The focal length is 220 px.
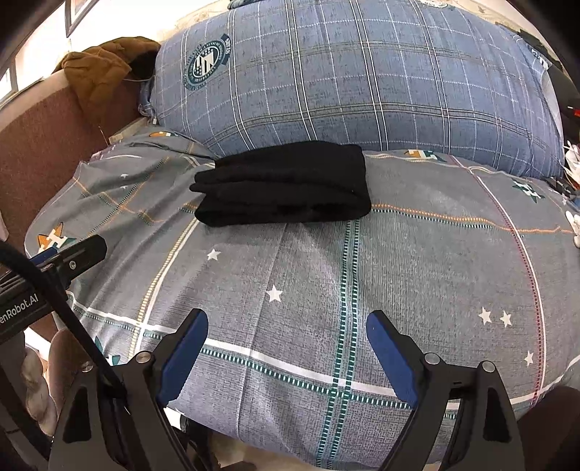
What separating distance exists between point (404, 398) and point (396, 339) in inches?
1.07

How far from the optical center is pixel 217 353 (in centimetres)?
18.2

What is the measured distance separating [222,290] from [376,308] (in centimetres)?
15.0

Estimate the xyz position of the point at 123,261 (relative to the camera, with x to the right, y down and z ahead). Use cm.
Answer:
(-26.8, 1.9, 29.5)

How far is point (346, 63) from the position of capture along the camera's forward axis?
0.338 m

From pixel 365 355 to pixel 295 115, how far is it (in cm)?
47.0

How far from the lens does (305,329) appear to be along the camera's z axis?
7.11 inches

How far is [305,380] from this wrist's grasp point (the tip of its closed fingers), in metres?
0.074

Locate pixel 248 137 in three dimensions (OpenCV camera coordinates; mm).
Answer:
(-92, -271, 483)

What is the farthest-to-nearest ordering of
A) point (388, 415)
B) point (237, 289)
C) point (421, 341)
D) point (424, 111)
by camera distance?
point (424, 111) > point (237, 289) > point (421, 341) > point (388, 415)

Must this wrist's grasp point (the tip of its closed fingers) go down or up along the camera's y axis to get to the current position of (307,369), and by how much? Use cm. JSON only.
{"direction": "down", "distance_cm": 6.0}

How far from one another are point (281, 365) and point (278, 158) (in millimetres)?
238

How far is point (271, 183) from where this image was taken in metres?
0.230

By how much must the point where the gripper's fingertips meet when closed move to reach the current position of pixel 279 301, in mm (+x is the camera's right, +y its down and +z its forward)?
(-8, 11, 72)

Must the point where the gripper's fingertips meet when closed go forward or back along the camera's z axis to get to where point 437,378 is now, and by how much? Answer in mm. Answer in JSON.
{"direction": "back", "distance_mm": 74}

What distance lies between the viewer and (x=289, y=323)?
18.7 centimetres

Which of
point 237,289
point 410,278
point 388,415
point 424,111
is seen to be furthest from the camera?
point 424,111

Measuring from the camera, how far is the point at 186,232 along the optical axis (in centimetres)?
30.8

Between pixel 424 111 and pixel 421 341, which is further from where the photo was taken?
pixel 424 111

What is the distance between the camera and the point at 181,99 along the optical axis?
457 mm

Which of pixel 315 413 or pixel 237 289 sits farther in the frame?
pixel 237 289

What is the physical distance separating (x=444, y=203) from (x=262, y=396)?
303 mm

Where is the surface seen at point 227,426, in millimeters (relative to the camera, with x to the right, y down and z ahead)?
(-52, 154, 145)

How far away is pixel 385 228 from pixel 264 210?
0.448ft

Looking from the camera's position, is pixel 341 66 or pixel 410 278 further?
pixel 341 66

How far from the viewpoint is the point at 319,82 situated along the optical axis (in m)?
0.375

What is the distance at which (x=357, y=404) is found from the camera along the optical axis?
0.441 feet
